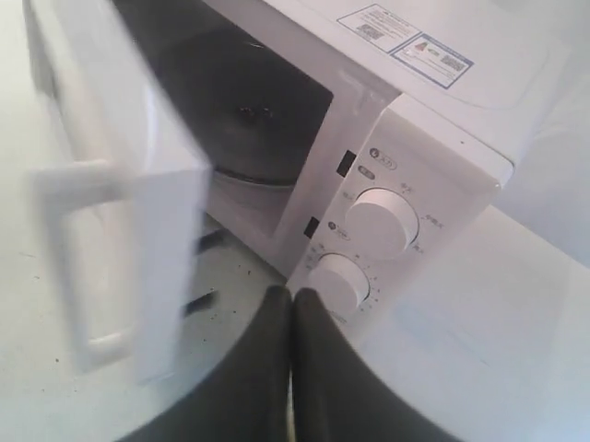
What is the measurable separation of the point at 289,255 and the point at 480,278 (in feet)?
0.97

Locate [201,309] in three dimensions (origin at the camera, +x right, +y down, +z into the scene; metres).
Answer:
(-0.087, 0.102, 0.429)

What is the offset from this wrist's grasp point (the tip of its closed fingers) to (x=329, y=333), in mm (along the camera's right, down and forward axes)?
(8, -5, -28)

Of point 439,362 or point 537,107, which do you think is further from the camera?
point 439,362

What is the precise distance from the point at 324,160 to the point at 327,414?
265 mm

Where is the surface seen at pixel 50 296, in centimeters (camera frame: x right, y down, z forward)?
(-21.0, 8.2, 39.5)

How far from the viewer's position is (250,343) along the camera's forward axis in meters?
0.09

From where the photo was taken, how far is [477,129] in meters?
0.27

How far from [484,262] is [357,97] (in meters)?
0.41

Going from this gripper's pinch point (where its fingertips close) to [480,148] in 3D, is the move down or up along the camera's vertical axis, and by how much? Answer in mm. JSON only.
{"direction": "up", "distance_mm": 62}

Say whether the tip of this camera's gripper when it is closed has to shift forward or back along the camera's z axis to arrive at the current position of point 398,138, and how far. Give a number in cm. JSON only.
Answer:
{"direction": "forward", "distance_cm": 14.4}

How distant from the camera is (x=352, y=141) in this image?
0.30m

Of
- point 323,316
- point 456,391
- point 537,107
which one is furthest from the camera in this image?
point 456,391

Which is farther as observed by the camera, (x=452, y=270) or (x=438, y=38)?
(x=452, y=270)

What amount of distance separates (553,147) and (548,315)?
0.25 m

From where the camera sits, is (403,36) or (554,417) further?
(554,417)

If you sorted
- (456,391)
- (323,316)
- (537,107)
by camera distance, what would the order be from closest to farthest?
(323,316) < (537,107) < (456,391)

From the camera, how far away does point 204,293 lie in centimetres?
44.2

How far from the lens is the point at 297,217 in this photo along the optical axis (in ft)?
1.22

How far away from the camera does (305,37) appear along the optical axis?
29.6 cm

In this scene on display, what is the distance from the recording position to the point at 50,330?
37.7 cm

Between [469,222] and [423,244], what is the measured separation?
35mm

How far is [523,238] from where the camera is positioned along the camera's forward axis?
26.07 inches

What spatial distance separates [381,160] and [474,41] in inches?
6.48

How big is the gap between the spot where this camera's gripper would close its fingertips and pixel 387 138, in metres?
0.17

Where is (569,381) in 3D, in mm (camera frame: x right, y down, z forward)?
(303, 199, 505)

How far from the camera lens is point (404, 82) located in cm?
28.9
